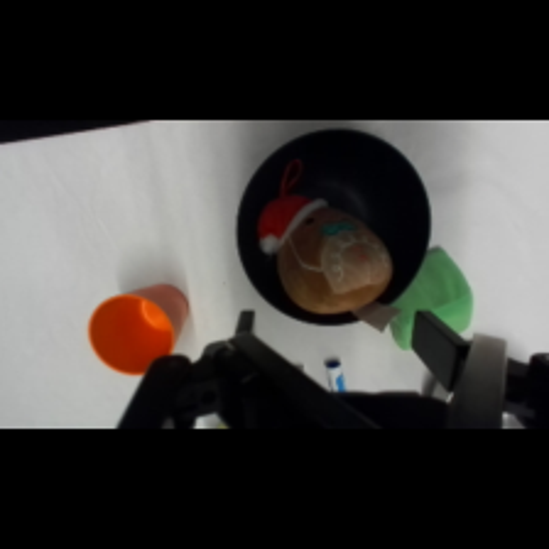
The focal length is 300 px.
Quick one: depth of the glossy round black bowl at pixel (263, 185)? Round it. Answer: 11 inches
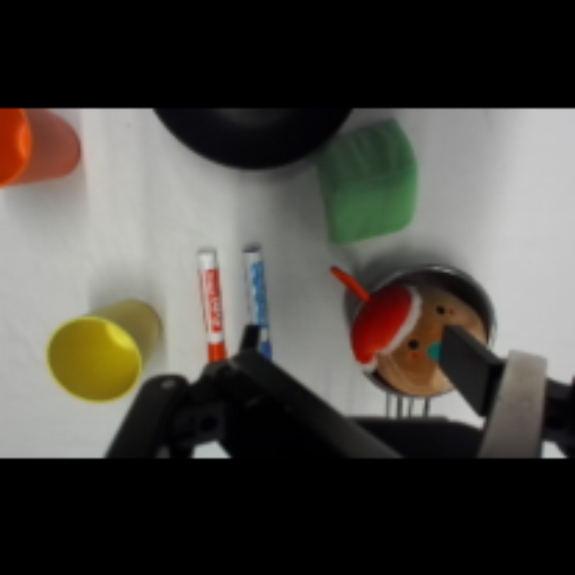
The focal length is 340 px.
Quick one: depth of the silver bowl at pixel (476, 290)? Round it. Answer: 12 inches
